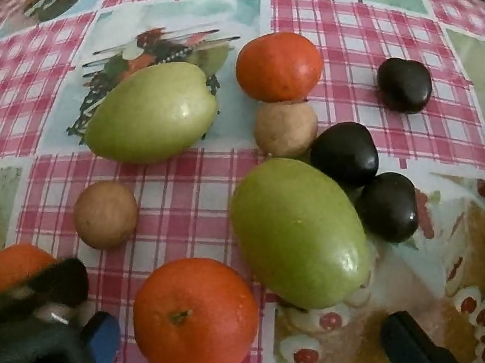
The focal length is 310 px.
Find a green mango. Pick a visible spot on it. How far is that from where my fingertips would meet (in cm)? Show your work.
Where the fingertips would meet: pixel (251, 311), depth ≈ 12.9 cm
Green mango: pixel (297, 228), depth ≈ 8.6 cm
Ahead = object depth - fingertip depth = 8.6 - 12.9 = -4.3 cm
Right of the fingertips ≈ 1.2 cm
Down from the fingertips ≈ -3.6 cm
Total distance = √(ahead² + right² + down²) = √((-4.3)² + 1.2² + (-3.6)²) = 5.7 cm
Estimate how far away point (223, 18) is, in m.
0.156
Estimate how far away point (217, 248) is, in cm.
11.9
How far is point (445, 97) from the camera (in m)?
0.139
